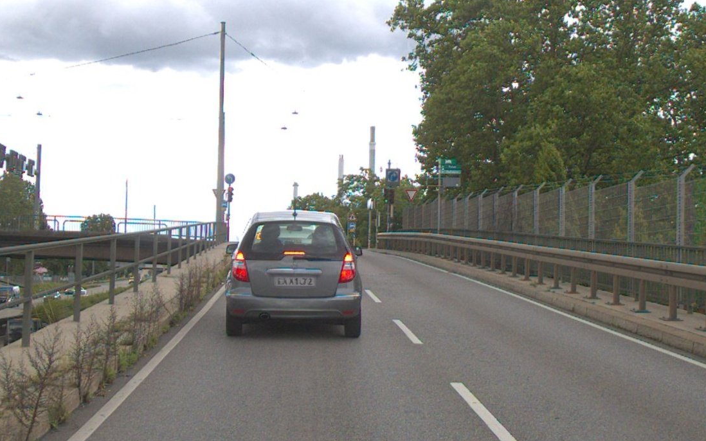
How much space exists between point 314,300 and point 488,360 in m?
2.36

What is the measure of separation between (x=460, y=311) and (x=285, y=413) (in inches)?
385

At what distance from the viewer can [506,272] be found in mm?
27043

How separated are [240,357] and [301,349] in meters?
0.95

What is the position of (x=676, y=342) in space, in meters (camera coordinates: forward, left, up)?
(13.36, -4.13, -1.50)

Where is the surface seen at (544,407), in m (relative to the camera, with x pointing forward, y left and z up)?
(8.76, -1.61, -1.51)

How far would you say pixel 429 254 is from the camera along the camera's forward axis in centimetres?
4014

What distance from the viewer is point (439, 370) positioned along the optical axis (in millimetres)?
10833

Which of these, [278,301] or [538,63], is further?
[538,63]

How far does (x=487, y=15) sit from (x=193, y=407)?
3977cm

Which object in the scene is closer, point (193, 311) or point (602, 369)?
point (602, 369)

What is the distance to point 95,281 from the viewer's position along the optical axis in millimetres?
13782

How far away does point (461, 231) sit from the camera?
37.0m

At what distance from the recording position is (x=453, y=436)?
758 centimetres

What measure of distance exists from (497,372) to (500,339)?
9.61ft

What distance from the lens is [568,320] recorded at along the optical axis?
16674 mm

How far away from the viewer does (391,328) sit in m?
15.0

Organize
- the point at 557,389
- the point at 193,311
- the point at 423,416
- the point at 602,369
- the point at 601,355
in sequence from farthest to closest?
the point at 193,311
the point at 601,355
the point at 602,369
the point at 557,389
the point at 423,416

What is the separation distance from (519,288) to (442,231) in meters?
18.7

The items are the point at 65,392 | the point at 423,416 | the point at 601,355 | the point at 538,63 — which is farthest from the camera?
the point at 538,63

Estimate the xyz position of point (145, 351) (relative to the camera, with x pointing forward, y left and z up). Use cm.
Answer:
(1140, 229, -138)

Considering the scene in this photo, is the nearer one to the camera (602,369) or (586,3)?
(602,369)

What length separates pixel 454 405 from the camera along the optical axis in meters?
8.70
